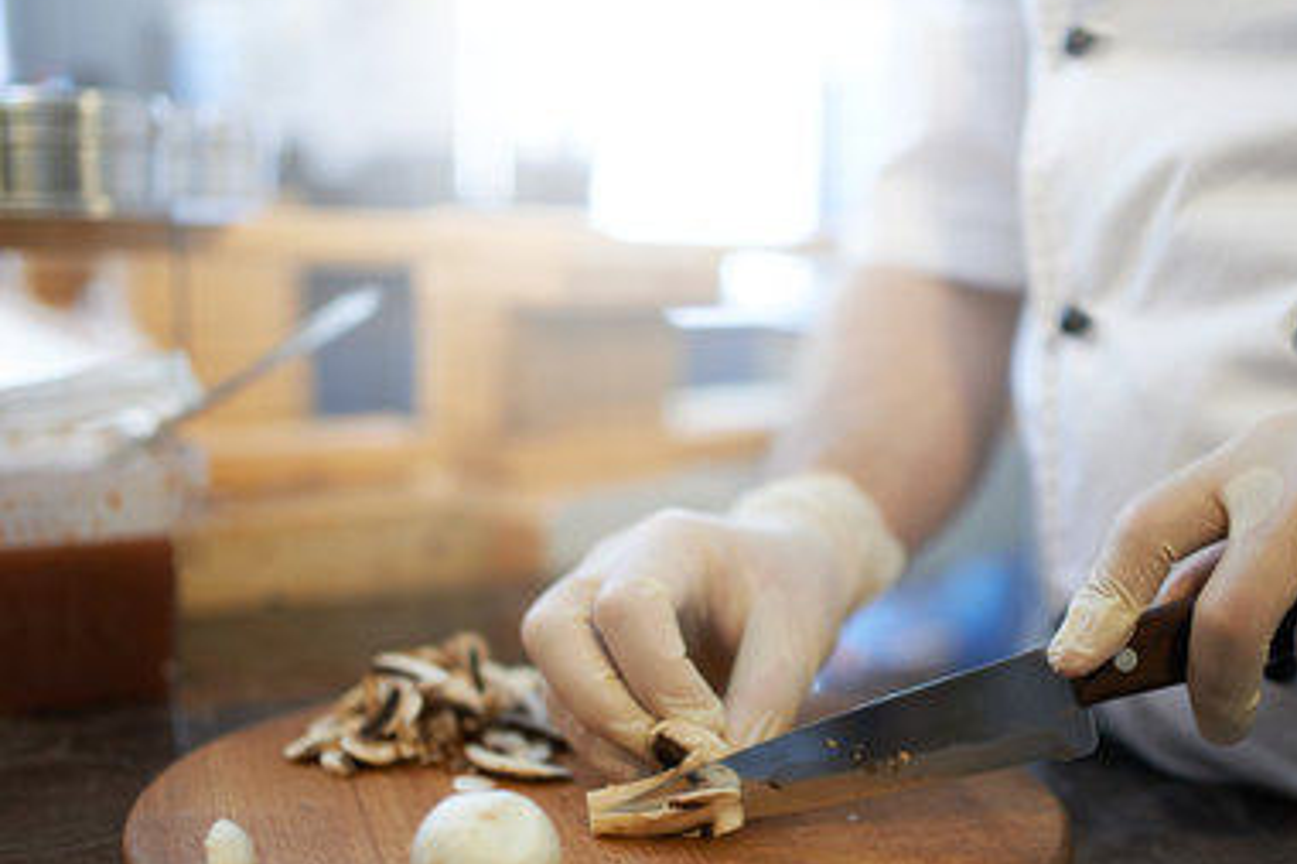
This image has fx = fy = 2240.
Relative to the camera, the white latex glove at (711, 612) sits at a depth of 94 centimetres.
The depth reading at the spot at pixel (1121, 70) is 98 centimetres.
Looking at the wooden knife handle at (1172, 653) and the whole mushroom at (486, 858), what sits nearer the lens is the whole mushroom.
